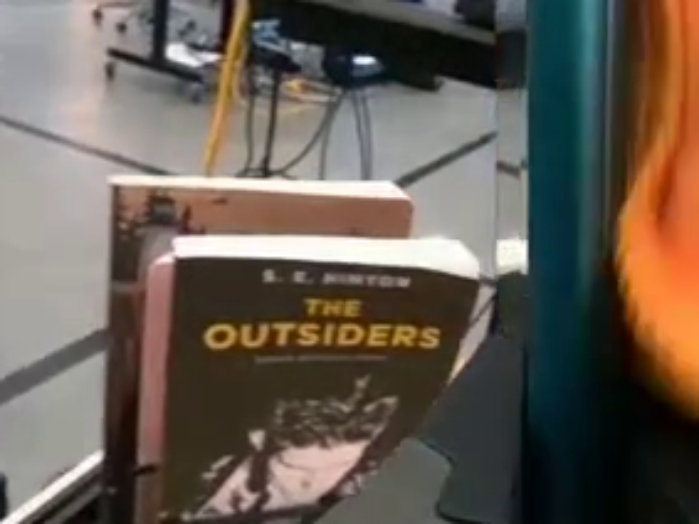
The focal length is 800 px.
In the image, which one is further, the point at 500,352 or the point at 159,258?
the point at 159,258

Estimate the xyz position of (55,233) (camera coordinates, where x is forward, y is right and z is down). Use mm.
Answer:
(2485, -834, -85)

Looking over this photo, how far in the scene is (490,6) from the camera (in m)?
0.74

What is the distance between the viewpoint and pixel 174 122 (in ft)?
11.95

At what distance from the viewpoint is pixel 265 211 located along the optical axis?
0.41 m

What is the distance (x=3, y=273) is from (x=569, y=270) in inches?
91.85

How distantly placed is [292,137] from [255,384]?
3.04 meters

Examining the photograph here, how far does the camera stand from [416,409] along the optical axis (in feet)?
1.39

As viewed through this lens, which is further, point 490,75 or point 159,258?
point 490,75

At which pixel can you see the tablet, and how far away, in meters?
[569, 208], 0.076 meters

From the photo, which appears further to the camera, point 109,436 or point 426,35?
point 426,35

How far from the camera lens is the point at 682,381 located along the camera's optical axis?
0.07 m

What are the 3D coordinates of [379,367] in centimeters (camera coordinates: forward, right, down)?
(40.2, 1.6, 5.2)

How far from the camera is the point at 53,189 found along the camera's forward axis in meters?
2.80

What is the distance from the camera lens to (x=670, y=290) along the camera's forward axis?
0.246 ft

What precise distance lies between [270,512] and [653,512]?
387mm

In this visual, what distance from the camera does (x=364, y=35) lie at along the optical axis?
80.8 centimetres
